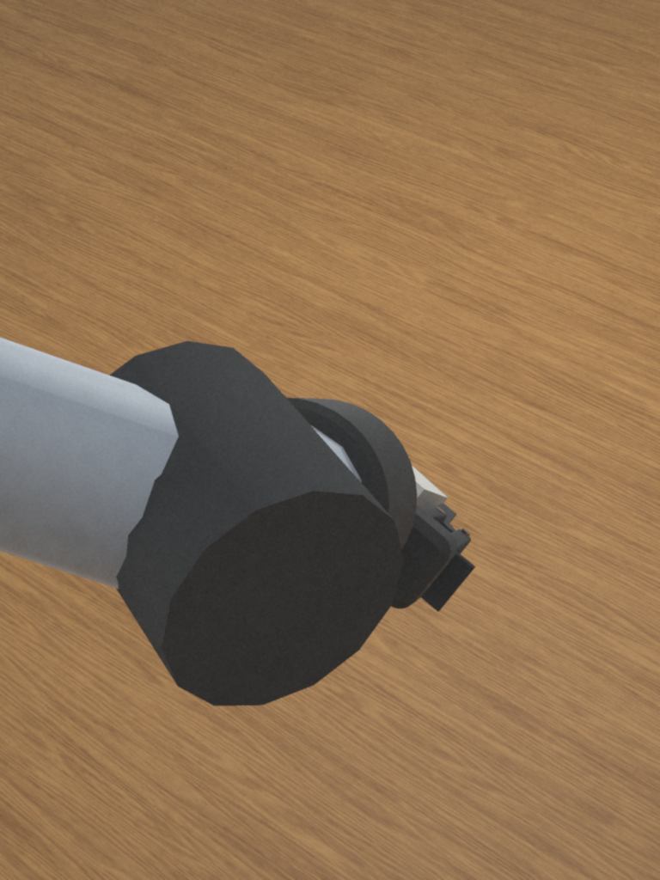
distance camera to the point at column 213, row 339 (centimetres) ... 264
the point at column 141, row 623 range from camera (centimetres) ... 45
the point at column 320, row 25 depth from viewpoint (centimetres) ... 373
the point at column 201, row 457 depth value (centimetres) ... 43
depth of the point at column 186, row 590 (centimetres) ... 42
